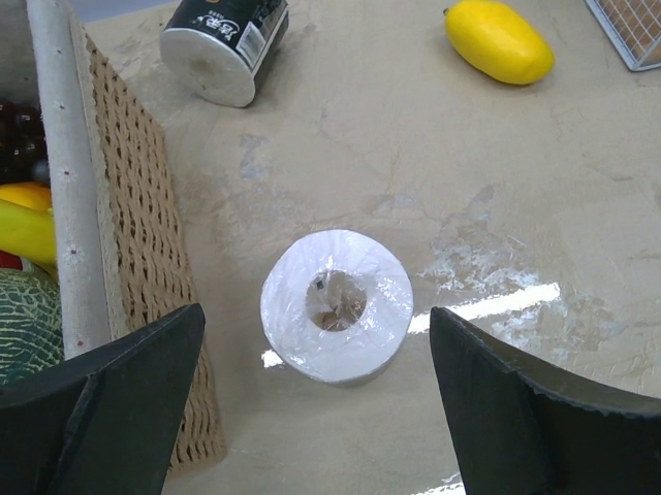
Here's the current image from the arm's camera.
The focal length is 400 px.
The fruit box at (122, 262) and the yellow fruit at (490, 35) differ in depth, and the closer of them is the fruit box.
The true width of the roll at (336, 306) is 95 mm.
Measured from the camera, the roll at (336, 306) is 257 mm away.
